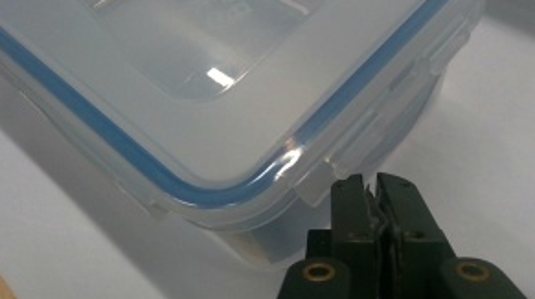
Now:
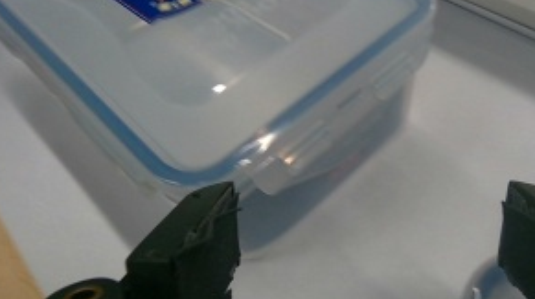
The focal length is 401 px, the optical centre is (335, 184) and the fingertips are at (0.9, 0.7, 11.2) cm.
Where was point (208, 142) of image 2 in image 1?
[232, 147]
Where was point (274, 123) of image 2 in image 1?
[313, 118]
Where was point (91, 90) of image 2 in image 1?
[71, 88]
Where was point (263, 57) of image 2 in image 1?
[282, 35]
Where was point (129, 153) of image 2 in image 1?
[131, 166]
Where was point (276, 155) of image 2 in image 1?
[320, 158]
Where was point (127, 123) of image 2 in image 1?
[124, 129]
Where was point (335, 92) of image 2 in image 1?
[381, 73]
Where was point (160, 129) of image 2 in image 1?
[168, 134]
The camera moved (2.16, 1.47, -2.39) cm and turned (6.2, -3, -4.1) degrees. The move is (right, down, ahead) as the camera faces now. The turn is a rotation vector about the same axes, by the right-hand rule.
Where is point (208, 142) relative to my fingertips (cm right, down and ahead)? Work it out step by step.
In image 1: (232, 147)
Lens distortion: small
Without the rotation = (232, 147) rotated by (-6.2, 3, 4.1) degrees = (256, 184)
Shift in x = 256 - 208 = 48 px
Pixels from centre = 256 - 335 = -79 px
Depth = (focal length * move right - pixels from centre * move ahead) / shift = (401 * 2.16 - (-79) * (-2.39)) / 48 = (866.16 - 188.81) / 48 = 677.35 / 48 = 14.1 cm
Right of the camera = (x - centre x) * depth / focal length = (208 - 335) * 14.1 / 401 = -4.5 cm
Down from the camera = (y - centre y) * depth / focal length = (142 - 184) * 14.1 / 401 = -1.5 cm
From the fingertips = (right, down, depth) - fingertips = (-4.5, -1.5, 14.1) - (0.9, 0.7, 11.2) = (-5.4, -2.2, 2.9) cm
Between the fingers? no
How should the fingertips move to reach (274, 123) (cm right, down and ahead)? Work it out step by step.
In image 1: (313, 118)
Lens distortion: small
Without the rotation = (313, 118) rotated by (-6.2, 3, 4.1) degrees = (337, 161)
Shift in x = 337 - 274 = 63 px
Pixels from centre = 337 - 335 = 2 px
Depth = (focal length * move right - pixels from centre * move ahead) / shift = (401 * 2.16 - 2 * (-2.39)) / 63 = (866.16 - (-4.78)) / 63 = 870.94 / 63 = 13.8 cm
Right of the camera = (x - centre x) * depth / focal length = (274 - 335) * 13.8 / 401 = -2.1 cm
Down from the camera = (y - centre y) * depth / focal length = (123 - 184) * 13.8 / 401 = -2.1 cm
From the fingertips = (right, down, depth) - fingertips = (-2.1, -2.1, 13.8) - (0.9, 0.7, 11.2) = (-3.0, -2.8, 2.6) cm
Between the fingers? no
